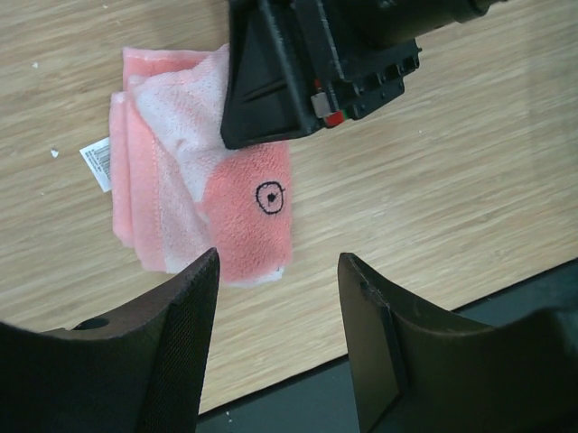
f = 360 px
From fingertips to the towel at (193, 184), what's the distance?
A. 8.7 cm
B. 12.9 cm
A
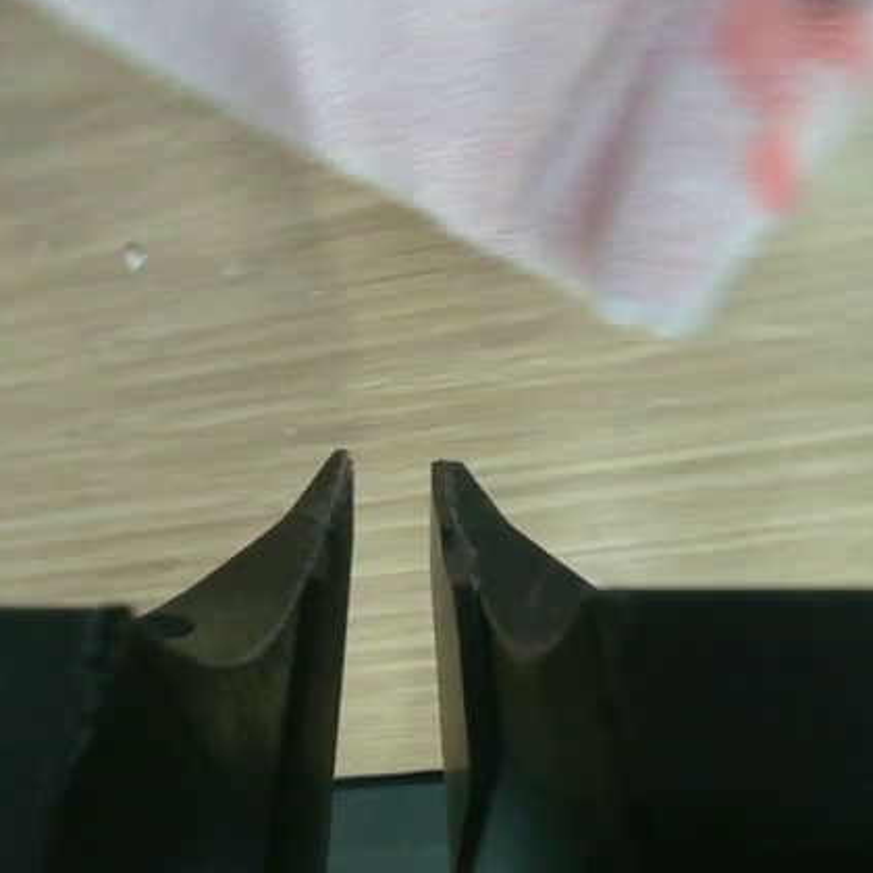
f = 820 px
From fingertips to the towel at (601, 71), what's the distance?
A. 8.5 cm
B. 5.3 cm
A
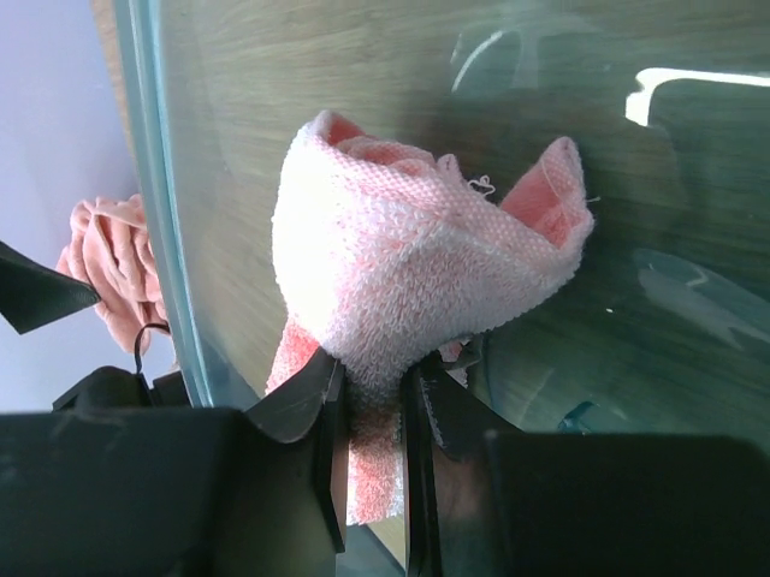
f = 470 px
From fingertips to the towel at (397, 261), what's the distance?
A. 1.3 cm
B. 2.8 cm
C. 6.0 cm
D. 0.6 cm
C
